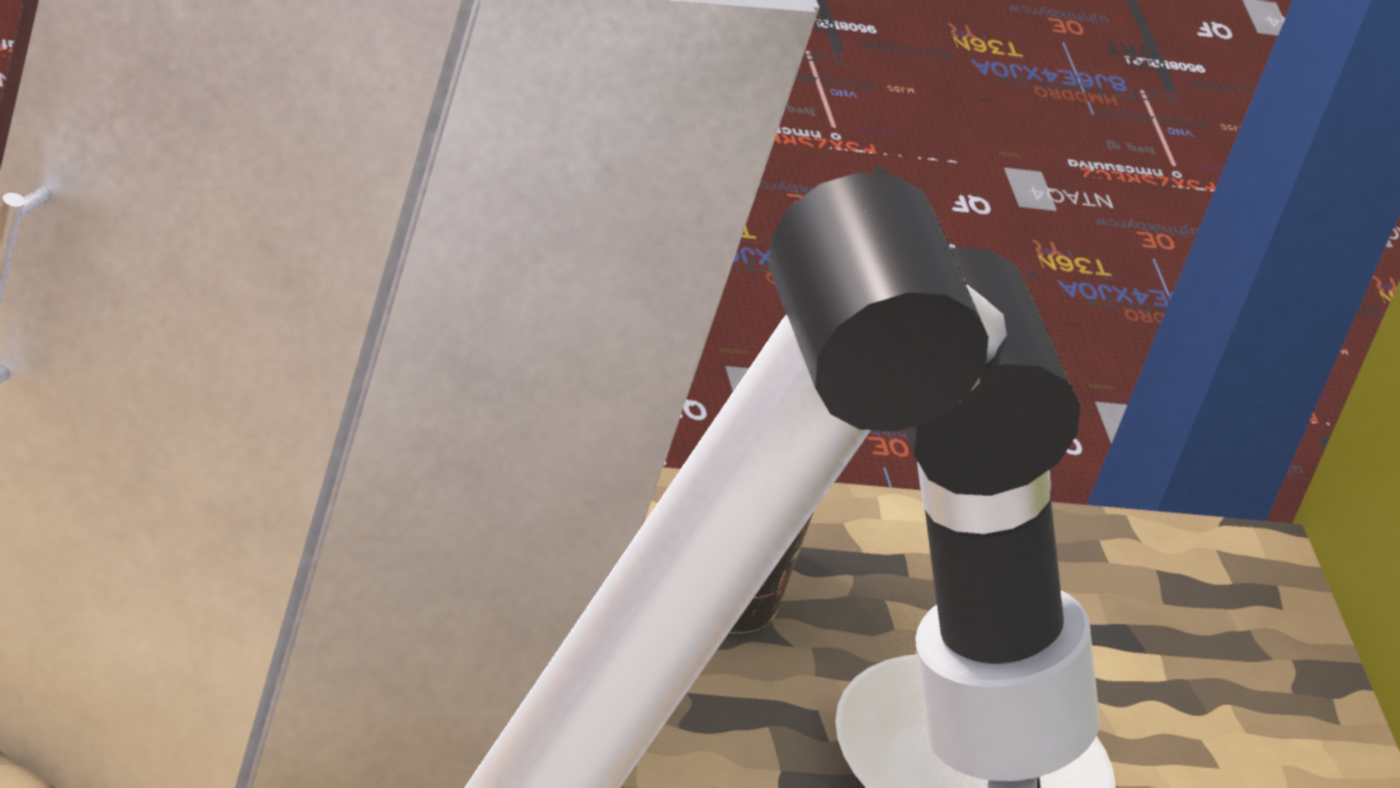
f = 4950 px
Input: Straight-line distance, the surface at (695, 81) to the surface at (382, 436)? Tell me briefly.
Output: Just about 0.25 meters.
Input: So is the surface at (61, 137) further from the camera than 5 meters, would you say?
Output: no
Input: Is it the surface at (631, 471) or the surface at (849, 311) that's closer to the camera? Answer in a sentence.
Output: That would be the surface at (849, 311).
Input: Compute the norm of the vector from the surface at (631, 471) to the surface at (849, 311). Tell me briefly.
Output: About 0.44 meters, straight-line.
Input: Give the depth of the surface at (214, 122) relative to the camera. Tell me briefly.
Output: Close to 2.43 meters.
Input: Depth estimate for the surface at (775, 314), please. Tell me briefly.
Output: Close to 4.65 meters.
